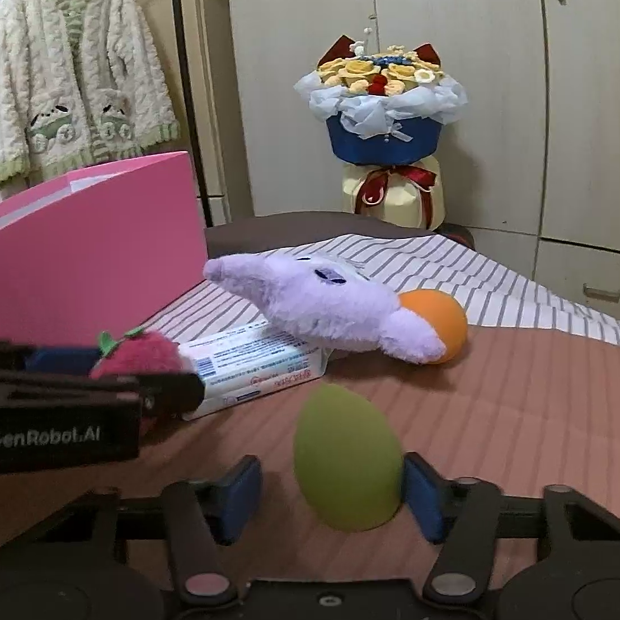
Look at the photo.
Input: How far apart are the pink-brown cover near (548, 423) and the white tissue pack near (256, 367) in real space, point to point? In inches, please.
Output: 5.9
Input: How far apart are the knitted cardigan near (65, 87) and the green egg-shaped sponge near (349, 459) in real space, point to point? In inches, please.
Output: 44.8
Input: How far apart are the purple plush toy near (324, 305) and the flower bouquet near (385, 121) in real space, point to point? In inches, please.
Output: 20.7
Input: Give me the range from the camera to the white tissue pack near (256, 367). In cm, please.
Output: 20.7
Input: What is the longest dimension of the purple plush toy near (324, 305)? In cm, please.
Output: 11.1
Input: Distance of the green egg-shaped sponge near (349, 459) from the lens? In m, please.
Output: 0.134
